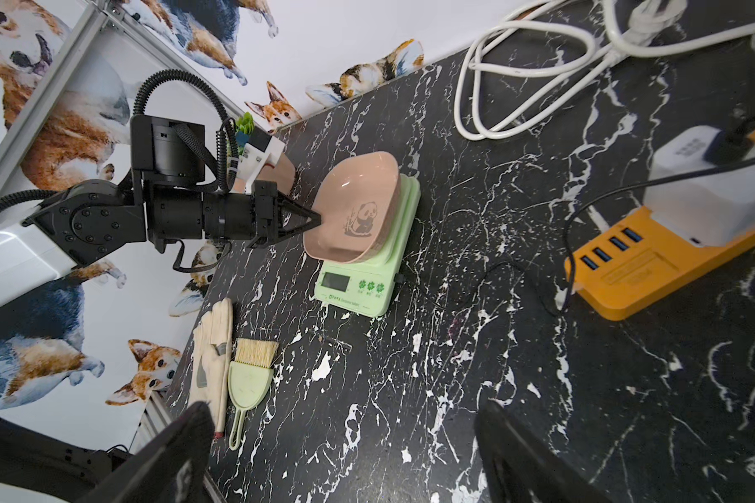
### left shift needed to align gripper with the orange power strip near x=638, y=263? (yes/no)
No.

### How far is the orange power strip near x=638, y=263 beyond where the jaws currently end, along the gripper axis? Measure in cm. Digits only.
11.7

